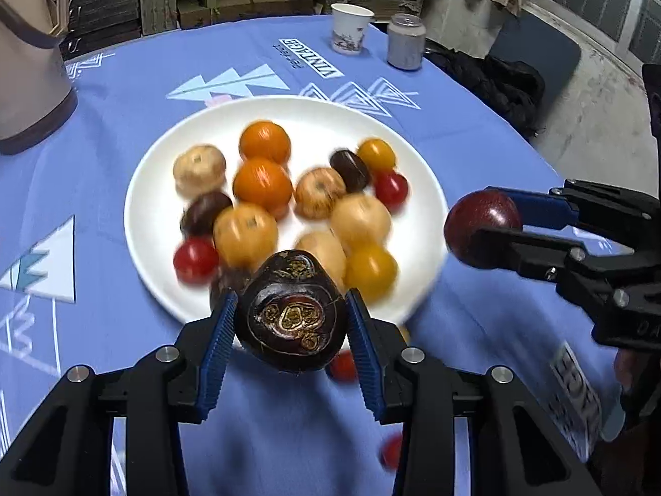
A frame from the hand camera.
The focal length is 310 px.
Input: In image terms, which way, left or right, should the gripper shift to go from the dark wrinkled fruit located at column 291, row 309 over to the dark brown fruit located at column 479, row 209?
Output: Right
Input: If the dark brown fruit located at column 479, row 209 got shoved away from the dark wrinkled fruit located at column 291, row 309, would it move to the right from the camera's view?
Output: Yes
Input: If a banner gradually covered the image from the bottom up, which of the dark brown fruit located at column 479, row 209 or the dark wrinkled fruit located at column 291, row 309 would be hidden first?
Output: The dark wrinkled fruit
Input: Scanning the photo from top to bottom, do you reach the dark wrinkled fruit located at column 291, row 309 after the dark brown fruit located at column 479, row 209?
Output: Yes
